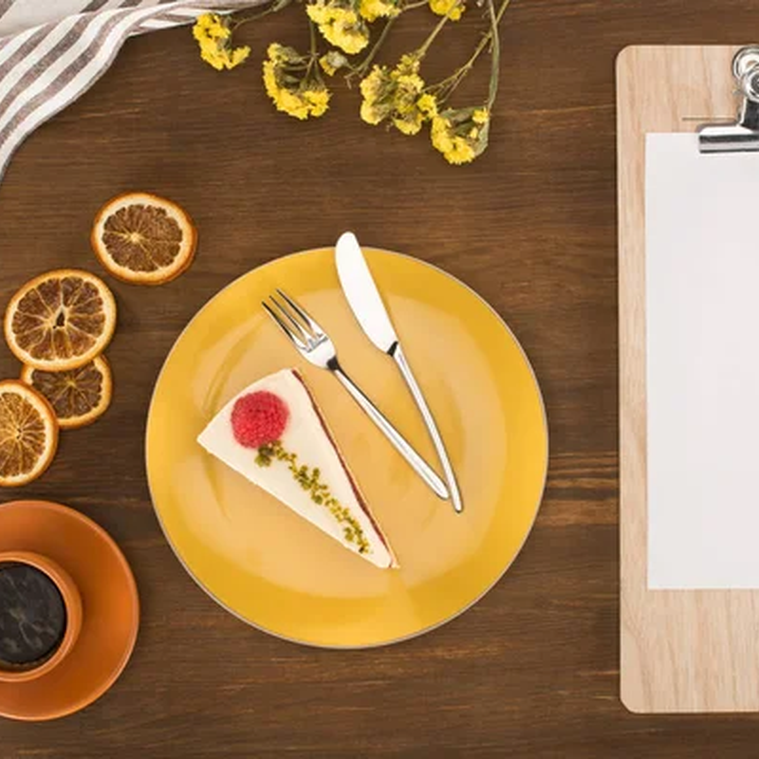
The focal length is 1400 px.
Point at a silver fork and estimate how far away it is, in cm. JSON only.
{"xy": [329, 361], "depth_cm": 80.6}
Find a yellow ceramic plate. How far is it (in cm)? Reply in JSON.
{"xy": [405, 507], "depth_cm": 80.8}
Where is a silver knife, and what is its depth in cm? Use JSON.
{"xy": [386, 338], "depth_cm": 80.2}
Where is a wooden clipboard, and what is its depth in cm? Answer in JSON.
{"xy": [754, 621], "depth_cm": 81.2}
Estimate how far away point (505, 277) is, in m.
0.813
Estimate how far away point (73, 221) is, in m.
0.815
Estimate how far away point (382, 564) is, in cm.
79.9
